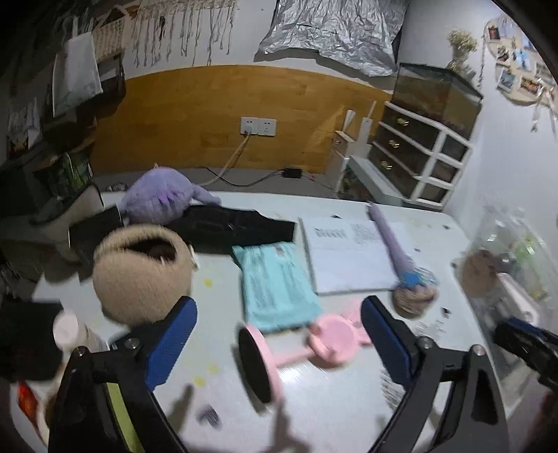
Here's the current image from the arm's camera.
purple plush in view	Yes.
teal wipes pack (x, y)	276,289
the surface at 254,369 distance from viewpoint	179 mm.
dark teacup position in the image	No dark teacup in view.
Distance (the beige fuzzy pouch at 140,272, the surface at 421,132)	757 mm.
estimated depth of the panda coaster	No panda coaster visible.
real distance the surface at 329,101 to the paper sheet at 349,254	823 mm.
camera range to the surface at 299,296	286 mm.
